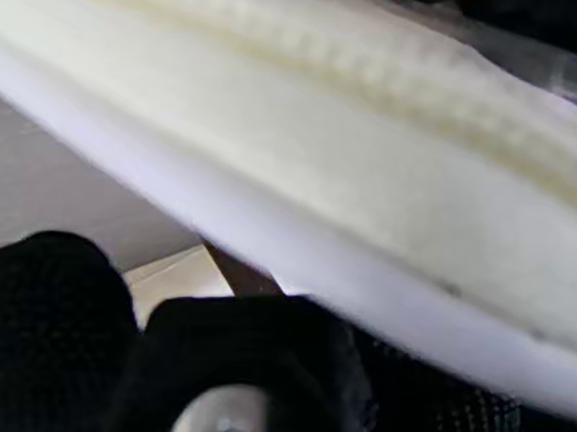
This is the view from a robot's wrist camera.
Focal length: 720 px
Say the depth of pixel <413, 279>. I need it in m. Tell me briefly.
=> Depth: 0.075 m.
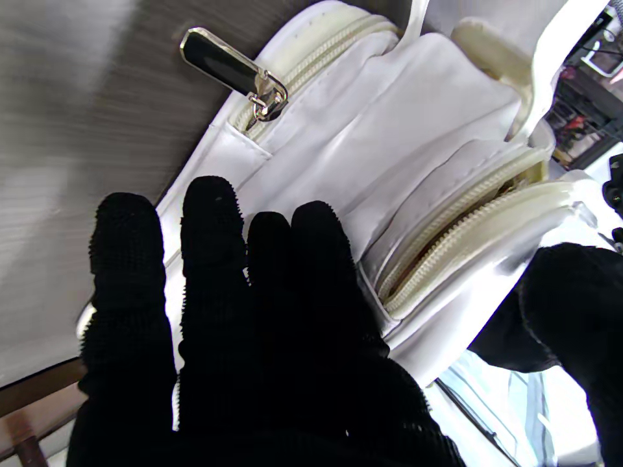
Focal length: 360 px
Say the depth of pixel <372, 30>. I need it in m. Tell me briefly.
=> Depth: 0.126 m.
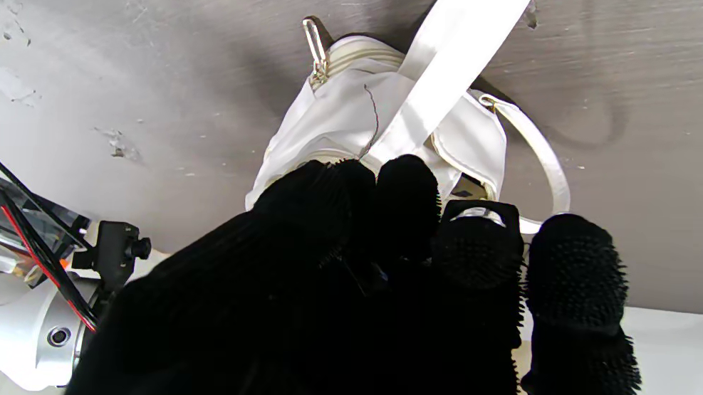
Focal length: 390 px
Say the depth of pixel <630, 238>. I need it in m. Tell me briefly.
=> Depth: 0.365 m.
